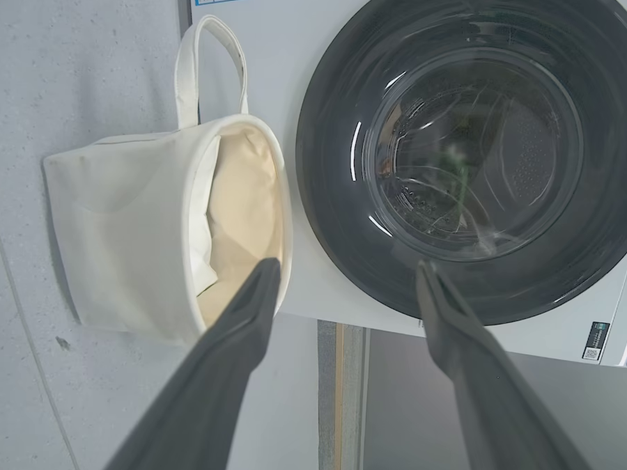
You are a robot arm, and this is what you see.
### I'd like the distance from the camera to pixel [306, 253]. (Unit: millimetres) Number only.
594

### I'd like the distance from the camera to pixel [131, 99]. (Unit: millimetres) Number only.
556

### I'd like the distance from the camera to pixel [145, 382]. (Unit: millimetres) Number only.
681

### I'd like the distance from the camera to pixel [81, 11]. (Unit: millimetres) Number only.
473

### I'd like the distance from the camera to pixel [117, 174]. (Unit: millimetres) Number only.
353

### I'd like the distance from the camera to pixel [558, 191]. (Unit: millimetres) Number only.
423

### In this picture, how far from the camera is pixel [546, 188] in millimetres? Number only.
433

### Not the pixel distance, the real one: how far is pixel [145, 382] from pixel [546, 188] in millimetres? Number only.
765

